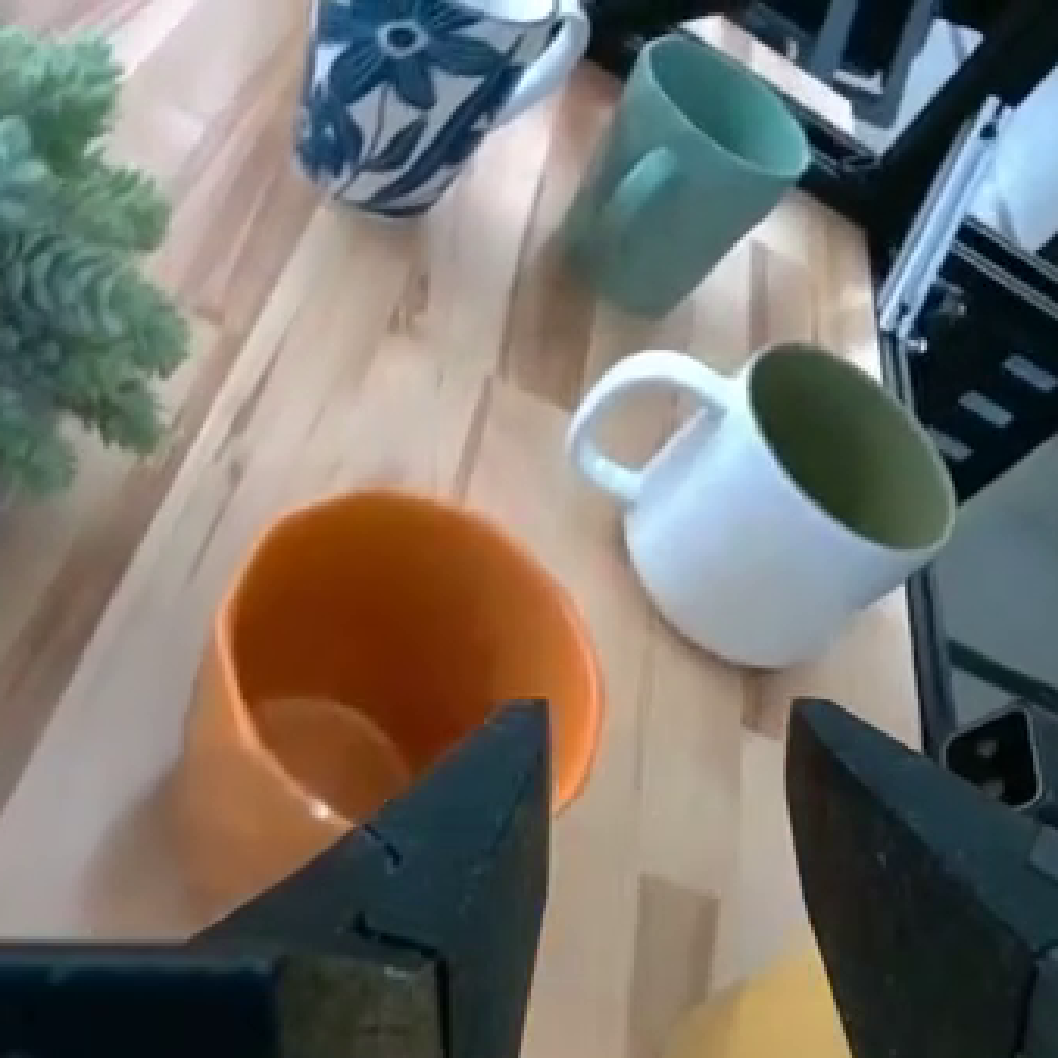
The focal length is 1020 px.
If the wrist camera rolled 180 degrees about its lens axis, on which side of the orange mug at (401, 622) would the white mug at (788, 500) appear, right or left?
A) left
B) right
A)
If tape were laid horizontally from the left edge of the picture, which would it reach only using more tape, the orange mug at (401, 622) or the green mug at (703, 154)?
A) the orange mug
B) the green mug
B)
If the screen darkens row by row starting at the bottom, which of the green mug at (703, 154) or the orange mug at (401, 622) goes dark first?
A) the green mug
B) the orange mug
B)
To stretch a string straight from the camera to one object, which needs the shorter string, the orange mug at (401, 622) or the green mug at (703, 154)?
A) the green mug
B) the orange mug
B)
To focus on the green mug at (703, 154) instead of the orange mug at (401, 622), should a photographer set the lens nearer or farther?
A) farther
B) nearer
A)
